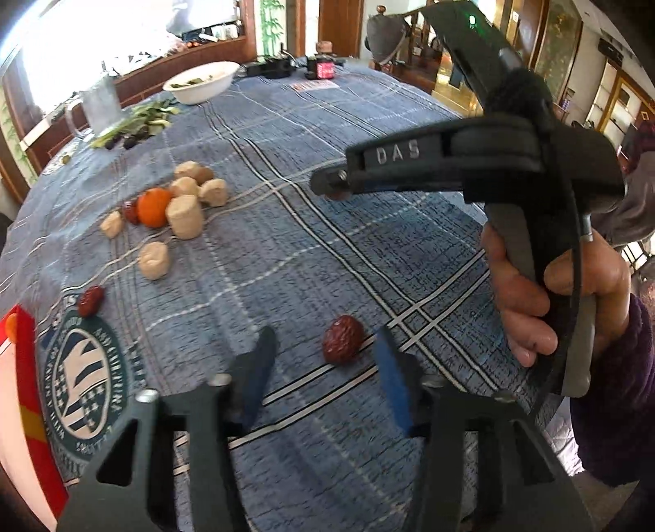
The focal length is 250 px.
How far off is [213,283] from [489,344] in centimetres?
18.0

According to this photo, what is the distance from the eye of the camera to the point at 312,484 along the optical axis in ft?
0.292

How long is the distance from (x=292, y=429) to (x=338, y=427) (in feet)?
0.075

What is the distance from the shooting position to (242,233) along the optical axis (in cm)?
17.6

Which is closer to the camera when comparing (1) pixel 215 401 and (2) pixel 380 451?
(1) pixel 215 401

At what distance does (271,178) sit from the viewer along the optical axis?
0.212 m

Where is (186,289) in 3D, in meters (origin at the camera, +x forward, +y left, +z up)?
(0.149, 0.091, -0.013)

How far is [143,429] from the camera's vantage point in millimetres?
46

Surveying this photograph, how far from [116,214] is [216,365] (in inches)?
7.16

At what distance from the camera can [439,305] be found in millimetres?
145

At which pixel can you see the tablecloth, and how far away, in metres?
(286, 254), 0.166 metres

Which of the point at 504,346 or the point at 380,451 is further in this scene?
the point at 504,346

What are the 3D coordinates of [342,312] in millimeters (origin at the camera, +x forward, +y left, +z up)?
(144, -11, -24)

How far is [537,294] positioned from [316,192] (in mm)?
150

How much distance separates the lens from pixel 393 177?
0.283ft

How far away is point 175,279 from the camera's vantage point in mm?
153

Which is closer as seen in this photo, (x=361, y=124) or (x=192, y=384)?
(x=192, y=384)

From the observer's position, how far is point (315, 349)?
13.1 cm

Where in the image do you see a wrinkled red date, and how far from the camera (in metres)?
(342, 338), 0.123 metres
